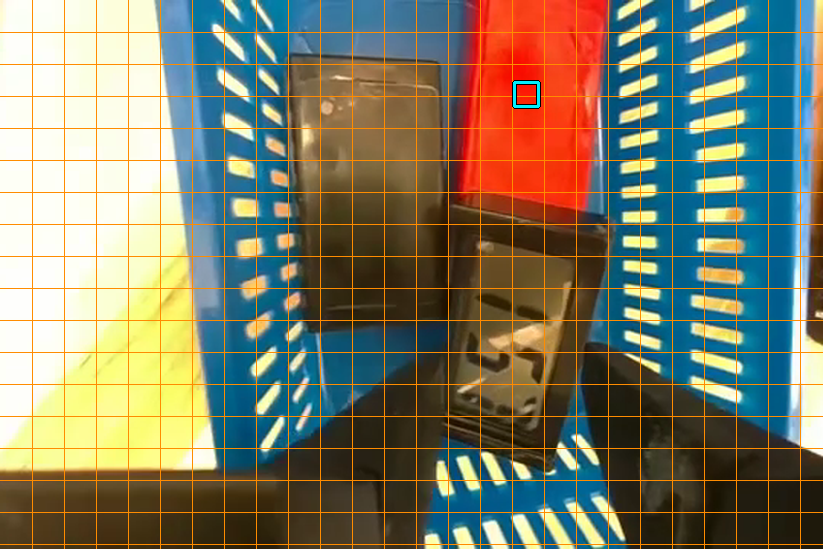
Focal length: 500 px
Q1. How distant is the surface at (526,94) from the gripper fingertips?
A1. 61 millimeters

